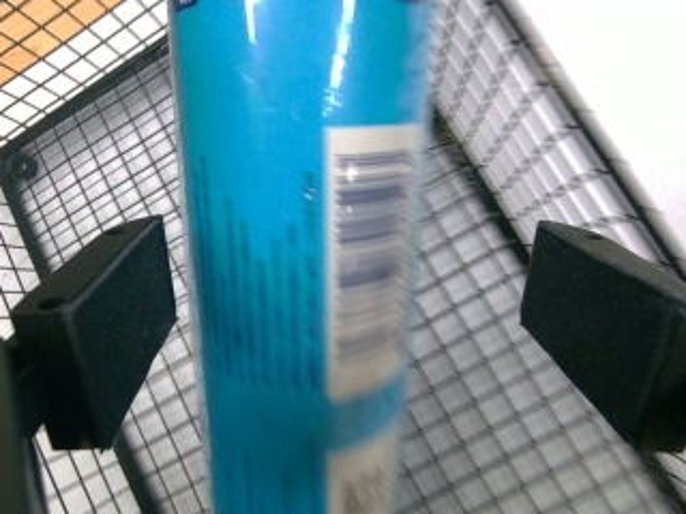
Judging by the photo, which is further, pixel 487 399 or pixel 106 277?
pixel 487 399

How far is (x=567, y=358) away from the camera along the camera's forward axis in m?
0.094

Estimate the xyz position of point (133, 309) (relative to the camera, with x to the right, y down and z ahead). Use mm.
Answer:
(-39, 10, 85)

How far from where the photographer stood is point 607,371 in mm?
83

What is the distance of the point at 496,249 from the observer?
20.6 centimetres

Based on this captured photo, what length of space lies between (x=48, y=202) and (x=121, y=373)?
0.209 metres

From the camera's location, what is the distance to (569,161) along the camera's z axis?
20.6 cm

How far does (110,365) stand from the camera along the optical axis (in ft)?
0.247

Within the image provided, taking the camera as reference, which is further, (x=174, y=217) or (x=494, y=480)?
(x=174, y=217)

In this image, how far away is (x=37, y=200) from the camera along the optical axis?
245 millimetres

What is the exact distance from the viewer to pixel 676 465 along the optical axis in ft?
0.622

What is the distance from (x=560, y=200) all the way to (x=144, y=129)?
204 millimetres

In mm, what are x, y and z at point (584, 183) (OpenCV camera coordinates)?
(103, -32, 205)

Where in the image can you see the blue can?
(292, 258)

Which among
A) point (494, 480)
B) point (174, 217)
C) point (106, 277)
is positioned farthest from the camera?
point (174, 217)

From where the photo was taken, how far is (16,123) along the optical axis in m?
0.241

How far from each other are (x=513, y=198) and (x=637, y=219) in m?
0.051

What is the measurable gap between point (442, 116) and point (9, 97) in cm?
22.1
